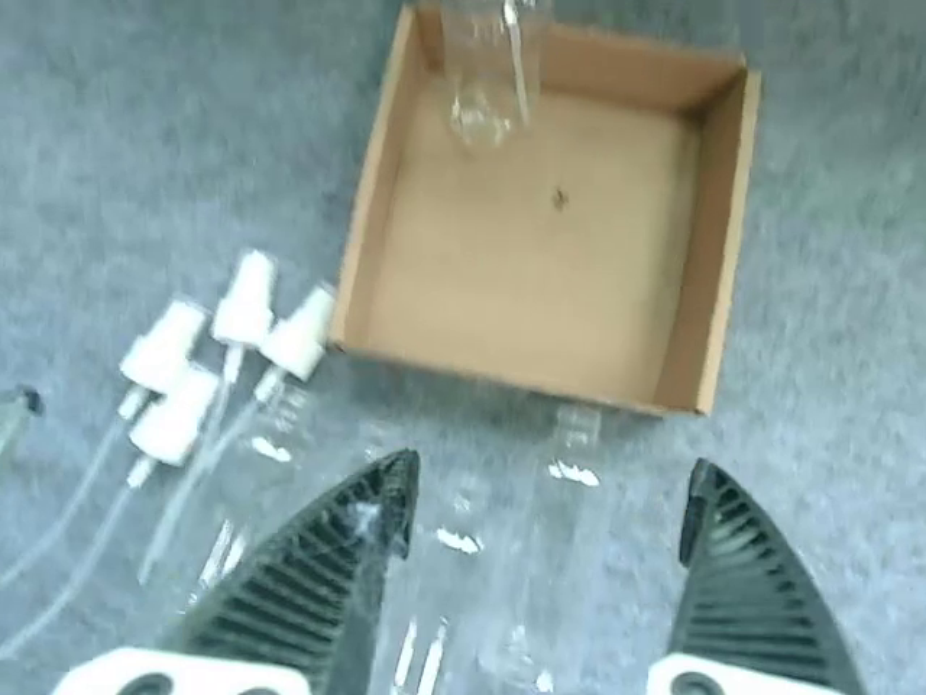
- depth to the white cap at x=155, y=361 (metres): 0.276
- the bottle at x=531, y=650 depth from viewpoint (metres): 0.283
- distance from camera to the cardboard box at x=560, y=264 (metres): 0.304
- the white cap at x=155, y=361 end-to-end length (metres): 0.040
